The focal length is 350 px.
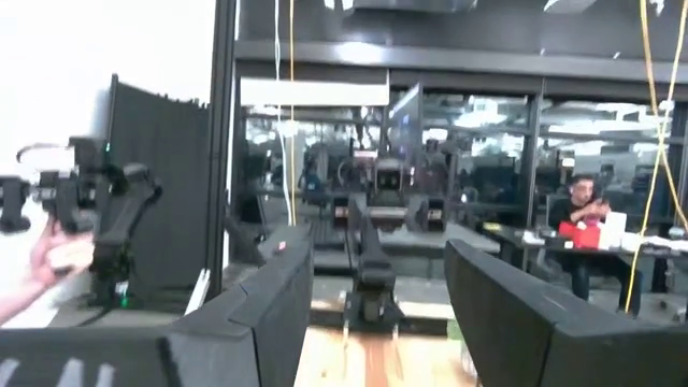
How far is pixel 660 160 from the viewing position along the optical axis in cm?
354.3

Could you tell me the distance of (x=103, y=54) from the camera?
242.2 cm

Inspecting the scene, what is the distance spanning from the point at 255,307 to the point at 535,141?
162.49 inches

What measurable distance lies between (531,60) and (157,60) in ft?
11.407

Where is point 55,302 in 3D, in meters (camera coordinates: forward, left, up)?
(0.770, 0.656, -0.241)

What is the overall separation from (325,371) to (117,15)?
2997 mm

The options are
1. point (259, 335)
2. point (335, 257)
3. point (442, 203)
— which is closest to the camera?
point (259, 335)

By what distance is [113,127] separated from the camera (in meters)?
2.412

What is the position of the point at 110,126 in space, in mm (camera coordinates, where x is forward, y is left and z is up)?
(2385, 1651, 465)

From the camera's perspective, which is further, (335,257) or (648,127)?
(648,127)

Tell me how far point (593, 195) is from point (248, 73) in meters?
3.576

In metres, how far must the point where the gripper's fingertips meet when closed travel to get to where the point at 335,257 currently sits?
1.042

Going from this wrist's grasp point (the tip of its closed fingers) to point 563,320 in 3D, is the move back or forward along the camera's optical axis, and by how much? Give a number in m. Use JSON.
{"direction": "back", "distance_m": 0.049}

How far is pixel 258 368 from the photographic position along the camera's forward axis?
61mm

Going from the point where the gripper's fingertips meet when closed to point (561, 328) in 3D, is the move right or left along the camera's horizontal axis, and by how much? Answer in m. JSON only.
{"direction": "right", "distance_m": 0.025}

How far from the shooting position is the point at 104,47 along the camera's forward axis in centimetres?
243.1

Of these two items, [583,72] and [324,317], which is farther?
[583,72]

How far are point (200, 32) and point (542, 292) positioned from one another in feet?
12.194

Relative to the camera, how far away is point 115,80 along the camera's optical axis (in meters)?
2.461

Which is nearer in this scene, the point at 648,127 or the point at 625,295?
the point at 625,295

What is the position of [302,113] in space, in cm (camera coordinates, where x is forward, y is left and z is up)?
(368.0, 50.3, 84.5)

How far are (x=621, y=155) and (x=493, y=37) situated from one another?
1.801 meters

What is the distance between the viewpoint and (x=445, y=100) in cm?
366.1

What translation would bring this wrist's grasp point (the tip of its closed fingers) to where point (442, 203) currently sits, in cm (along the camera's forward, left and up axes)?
(44.8, -13.5, 0.3)

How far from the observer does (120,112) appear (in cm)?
246.8

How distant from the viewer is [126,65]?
257.4 cm

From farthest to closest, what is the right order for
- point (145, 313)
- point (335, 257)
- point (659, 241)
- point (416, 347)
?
point (659, 241), point (335, 257), point (145, 313), point (416, 347)
